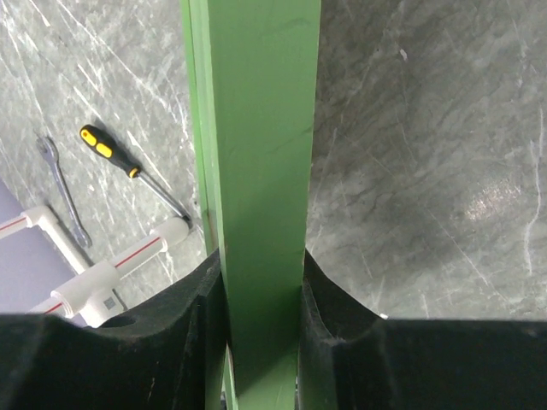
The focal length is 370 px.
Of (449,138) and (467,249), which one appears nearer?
(449,138)

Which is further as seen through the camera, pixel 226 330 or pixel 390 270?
pixel 390 270

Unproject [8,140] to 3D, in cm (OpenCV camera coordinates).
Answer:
(-52.0, -12.6, 72.4)

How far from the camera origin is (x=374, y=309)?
39.9 cm

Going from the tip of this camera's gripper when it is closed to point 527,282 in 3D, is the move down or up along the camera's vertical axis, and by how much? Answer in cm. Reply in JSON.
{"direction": "down", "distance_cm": 4.5}

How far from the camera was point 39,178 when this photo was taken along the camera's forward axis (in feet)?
2.361

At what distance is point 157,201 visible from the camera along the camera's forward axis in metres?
0.534

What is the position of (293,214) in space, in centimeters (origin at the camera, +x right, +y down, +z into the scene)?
(0.5, 0.2, 9.4)

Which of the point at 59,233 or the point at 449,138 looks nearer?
the point at 449,138

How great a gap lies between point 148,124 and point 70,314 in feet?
0.781

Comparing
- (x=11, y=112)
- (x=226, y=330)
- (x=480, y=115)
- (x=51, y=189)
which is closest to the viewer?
(x=226, y=330)

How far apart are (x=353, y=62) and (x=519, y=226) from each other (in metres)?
0.182

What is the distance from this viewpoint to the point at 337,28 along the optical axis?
0.291 m

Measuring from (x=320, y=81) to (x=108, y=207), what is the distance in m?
0.452

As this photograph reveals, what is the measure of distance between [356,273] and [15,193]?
0.798 metres

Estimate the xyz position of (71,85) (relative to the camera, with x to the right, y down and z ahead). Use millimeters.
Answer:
(-287, -169, 525)

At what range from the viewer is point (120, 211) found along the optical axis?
60.6 centimetres

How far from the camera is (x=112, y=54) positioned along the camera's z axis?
45.0 cm

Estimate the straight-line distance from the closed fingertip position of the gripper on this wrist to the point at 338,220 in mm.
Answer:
235

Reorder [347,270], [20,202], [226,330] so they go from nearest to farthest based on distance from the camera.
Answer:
[226,330] < [347,270] < [20,202]

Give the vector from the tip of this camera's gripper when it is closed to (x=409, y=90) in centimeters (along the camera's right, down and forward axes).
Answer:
(10.9, -10.5, 13.3)

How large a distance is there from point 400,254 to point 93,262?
2.092 feet

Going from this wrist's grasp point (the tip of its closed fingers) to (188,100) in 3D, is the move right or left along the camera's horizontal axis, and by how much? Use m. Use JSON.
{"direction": "left", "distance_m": 0.091}

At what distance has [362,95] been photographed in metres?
0.303

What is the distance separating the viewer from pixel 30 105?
24.19 inches

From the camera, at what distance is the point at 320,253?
15.99 inches

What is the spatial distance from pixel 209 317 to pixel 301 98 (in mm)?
56
